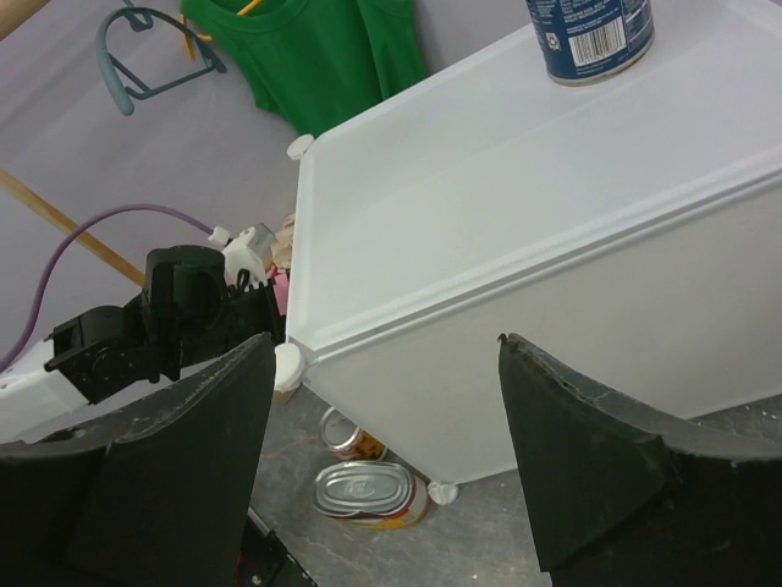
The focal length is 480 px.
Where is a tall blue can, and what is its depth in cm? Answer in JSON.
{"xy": [590, 39], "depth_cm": 35.2}
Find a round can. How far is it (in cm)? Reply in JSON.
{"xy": [375, 495], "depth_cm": 54.9}
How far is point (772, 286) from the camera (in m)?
0.325
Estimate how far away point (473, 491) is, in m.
0.542
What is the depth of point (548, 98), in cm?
39.4
